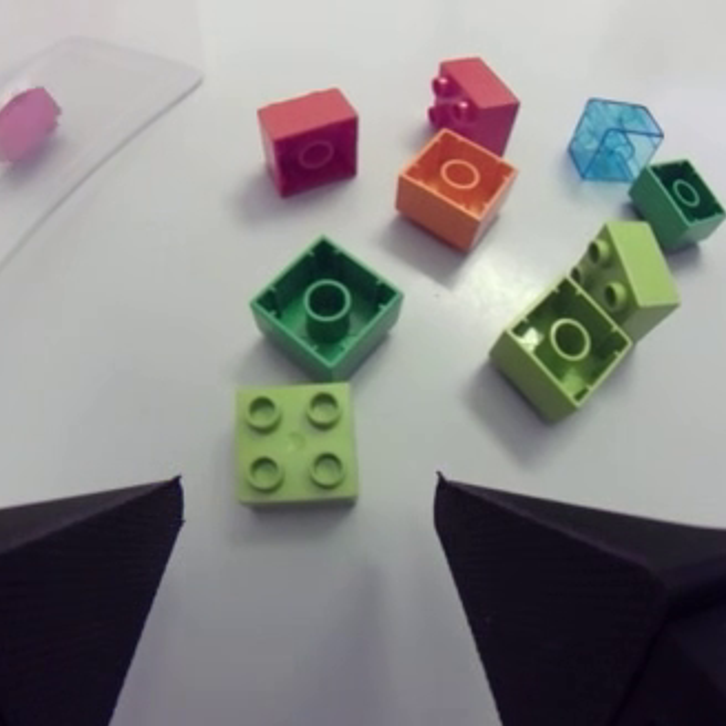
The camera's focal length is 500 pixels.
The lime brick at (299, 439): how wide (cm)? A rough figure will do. 3 cm.
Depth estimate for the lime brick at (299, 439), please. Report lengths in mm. 130 mm.
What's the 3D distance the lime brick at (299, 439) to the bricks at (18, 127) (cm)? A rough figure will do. 20 cm.
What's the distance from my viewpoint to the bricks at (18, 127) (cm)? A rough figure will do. 19 cm.
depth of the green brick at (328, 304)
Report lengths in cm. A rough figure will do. 15 cm.
